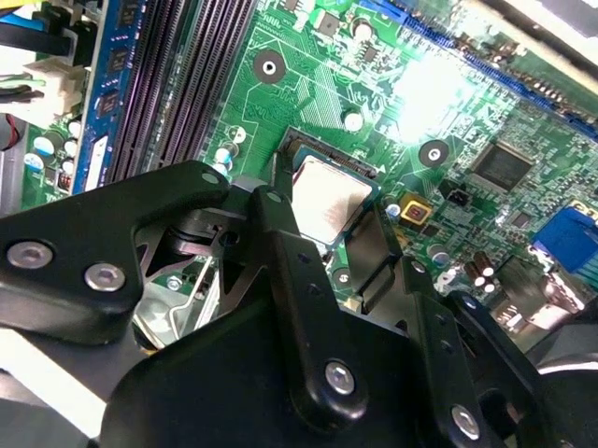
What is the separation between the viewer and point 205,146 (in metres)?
0.155

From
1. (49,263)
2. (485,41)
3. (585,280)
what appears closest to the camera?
(49,263)

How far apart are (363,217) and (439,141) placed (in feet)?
0.144

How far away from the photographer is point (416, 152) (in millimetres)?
154

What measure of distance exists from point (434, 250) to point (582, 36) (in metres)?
0.119

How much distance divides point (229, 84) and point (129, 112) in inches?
1.58

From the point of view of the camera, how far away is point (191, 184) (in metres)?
0.100

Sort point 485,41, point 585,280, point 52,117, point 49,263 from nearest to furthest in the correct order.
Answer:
1. point 49,263
2. point 485,41
3. point 52,117
4. point 585,280

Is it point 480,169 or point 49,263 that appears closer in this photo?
point 49,263

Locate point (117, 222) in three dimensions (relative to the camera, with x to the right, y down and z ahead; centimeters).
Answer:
(-3.7, 0.0, 7.6)

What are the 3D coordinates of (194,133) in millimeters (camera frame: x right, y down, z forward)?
(-42, -36, 150)

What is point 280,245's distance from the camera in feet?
0.290

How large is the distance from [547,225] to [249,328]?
16.0 cm

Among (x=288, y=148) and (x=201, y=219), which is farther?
(x=288, y=148)

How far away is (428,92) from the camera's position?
14.1cm

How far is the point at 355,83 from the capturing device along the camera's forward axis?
0.461ft

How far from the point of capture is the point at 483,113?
14.5 centimetres

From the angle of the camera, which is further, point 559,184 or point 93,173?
point 559,184

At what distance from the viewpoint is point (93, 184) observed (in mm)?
143

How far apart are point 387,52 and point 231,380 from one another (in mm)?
123

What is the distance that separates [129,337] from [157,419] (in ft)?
0.070

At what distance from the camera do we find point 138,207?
0.083 m

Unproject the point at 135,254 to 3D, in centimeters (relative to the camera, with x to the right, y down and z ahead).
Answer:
(-3.2, 0.6, 7.1)
